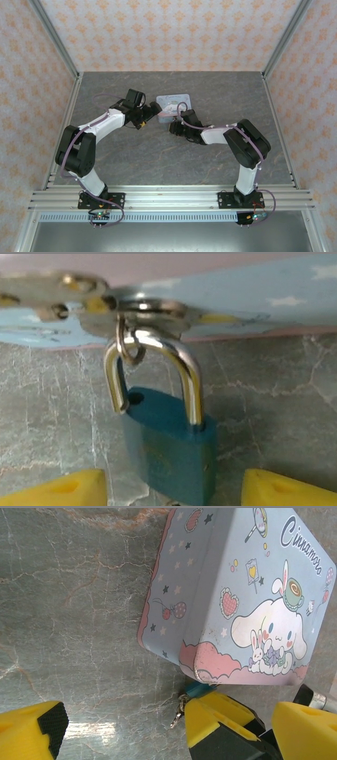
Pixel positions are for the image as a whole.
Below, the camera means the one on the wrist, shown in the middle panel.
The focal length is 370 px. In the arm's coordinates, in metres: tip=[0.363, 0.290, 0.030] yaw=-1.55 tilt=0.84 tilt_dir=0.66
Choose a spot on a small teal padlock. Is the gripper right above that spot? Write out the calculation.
Small teal padlock: pixel (170, 453)
Where the gripper would land: (175, 486)
Offset right in the picture: about 0.005 m
Offset up in the picture: about 0.009 m
Picture right, in the arm's axes = (cos(yaw), sin(yaw)) = (cos(-1.55), sin(-1.55)) = (0.021, -1.000)
Picture up, in the arm's axes = (-sin(yaw), cos(yaw)) = (1.000, 0.021)
Move = offset right * picture right + offset up * picture up = 0.005 * (0.021, -1.000) + 0.009 * (1.000, 0.021) = (0.009, -0.005) m
Goal = tip + move = (0.363, 0.290) + (0.009, -0.005) = (0.372, 0.285) m
Length of the move = sqrt(0.009^2 + (-0.005)^2) = 0.010 m
Lined up (within 0.02 m)? 0.010 < 0.02, so yes
